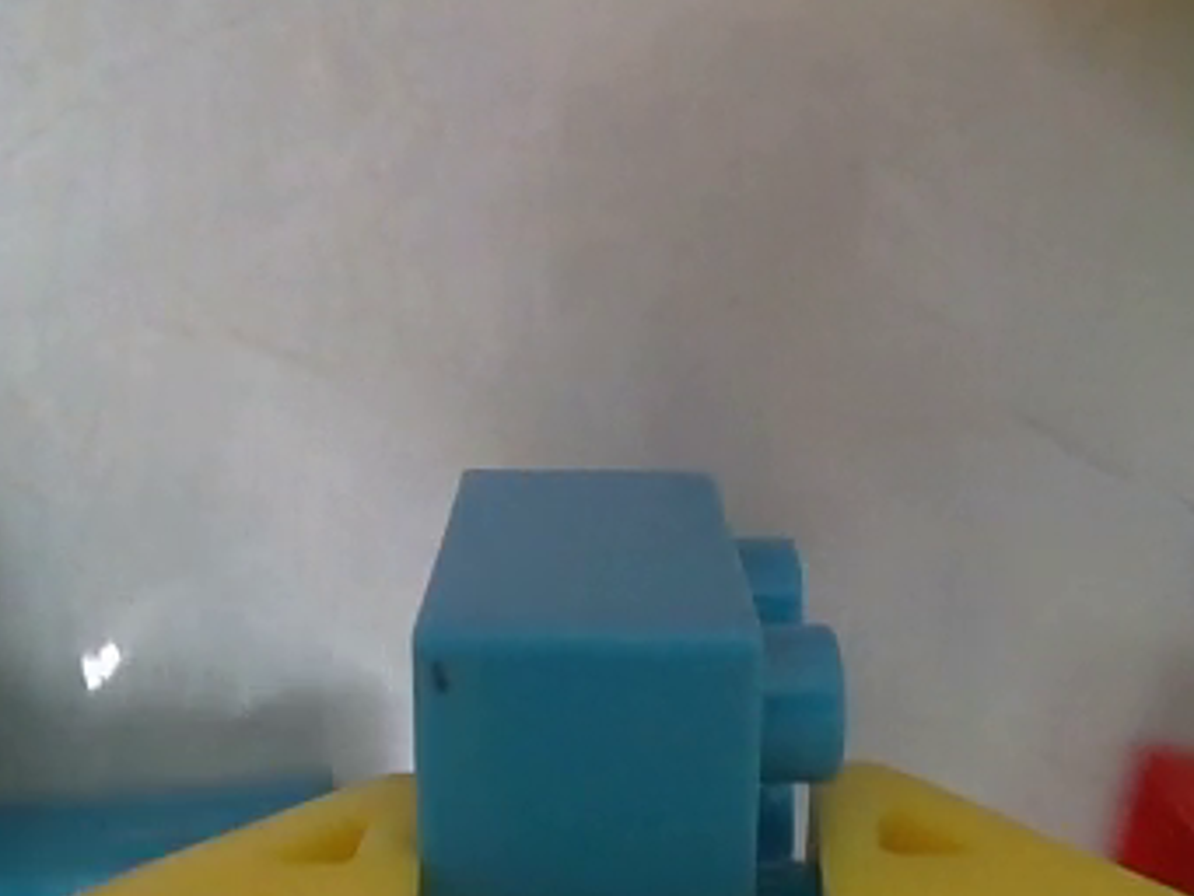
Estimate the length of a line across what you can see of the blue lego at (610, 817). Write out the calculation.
Real span: about 1.9 cm
Opposite edges: (418, 817), (758, 817)
Span in the image = 758 - 418 = 340 px
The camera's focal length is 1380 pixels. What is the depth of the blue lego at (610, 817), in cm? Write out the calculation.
Depth = focal length * real span / span in the image = 1380 * 1.9 / 340 = 7.7 cm
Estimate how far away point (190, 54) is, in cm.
12.6
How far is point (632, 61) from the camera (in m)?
0.124
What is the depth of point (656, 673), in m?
0.074
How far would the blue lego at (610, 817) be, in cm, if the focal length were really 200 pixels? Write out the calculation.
Depth = focal length * real span / span in the image = 200 * 1.9 / 340 = 1.1 cm
